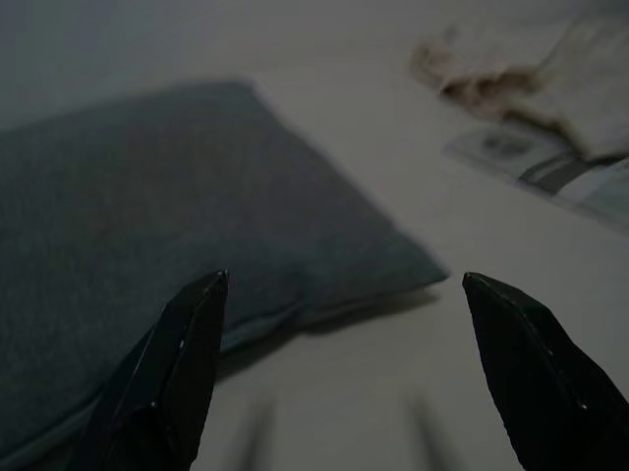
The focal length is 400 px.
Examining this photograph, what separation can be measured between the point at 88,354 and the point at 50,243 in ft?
0.178

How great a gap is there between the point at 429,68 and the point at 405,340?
0.515 meters

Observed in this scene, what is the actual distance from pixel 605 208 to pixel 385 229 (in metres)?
0.223

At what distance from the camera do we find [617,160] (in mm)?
387

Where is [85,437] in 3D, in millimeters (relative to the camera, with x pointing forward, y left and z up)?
(61, 35, -32)

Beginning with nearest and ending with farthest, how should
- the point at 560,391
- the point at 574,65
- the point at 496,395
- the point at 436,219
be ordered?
the point at 560,391 < the point at 496,395 < the point at 436,219 < the point at 574,65

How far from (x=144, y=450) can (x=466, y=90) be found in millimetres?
562

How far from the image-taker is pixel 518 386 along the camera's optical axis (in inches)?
3.25

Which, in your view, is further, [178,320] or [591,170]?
[591,170]

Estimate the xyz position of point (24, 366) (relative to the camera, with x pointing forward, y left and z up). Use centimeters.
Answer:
(16.2, 11.9, -5.6)

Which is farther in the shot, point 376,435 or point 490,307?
point 376,435

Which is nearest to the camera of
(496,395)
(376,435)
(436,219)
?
(496,395)

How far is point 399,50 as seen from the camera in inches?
31.10

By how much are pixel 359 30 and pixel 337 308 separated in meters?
0.747

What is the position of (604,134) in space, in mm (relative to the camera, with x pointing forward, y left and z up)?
(392, -287, 94)

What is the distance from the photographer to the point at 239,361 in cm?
22.7

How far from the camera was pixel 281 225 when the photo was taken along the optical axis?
21.2 cm

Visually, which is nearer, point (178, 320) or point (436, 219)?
point (178, 320)

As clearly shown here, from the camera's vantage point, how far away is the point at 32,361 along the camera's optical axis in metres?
0.163

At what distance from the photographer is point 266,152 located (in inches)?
9.81

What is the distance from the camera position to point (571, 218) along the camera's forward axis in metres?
0.325

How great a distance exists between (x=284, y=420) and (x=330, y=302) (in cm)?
6.4

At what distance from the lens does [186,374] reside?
76 millimetres
